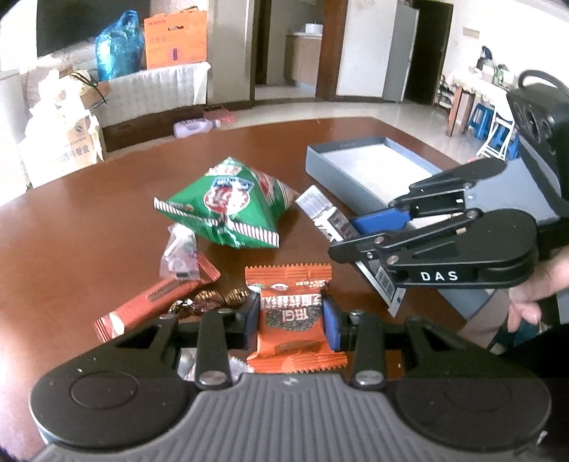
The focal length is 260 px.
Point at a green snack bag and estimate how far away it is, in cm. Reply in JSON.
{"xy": [234, 206], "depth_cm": 21.6}
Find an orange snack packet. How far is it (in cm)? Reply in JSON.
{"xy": [291, 337], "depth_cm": 13.1}
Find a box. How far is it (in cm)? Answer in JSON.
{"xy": [176, 39], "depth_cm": 121.4}
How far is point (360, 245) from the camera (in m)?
0.180
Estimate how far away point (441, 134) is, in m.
2.464
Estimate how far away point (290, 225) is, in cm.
29.4
